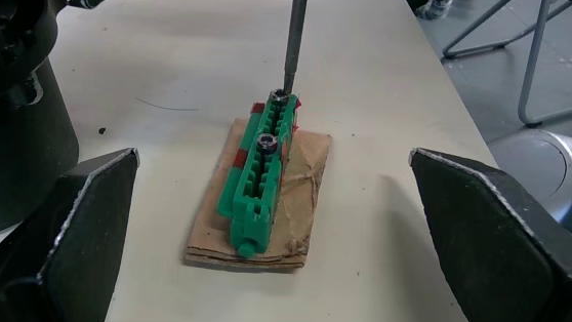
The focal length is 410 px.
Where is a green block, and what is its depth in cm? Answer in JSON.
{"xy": [251, 188], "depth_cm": 9.6}
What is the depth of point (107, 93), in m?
0.140
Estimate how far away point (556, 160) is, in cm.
27.6
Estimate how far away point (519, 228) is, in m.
0.064
